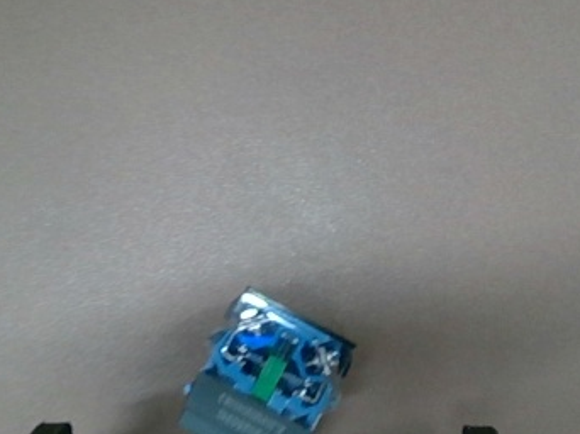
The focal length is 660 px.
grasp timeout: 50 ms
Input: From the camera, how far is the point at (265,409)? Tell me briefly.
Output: Around 17.0 centimeters.
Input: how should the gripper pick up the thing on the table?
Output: gently, by its sides
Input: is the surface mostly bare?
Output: yes, mostly bare
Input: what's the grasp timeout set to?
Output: The grasp timeout is 50 ms.
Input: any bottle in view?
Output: No, there's no bottle in view.
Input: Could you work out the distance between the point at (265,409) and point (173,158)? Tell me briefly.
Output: I'd say 8.2 centimeters.
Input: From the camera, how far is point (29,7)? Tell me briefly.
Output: Approximately 20.8 centimeters.
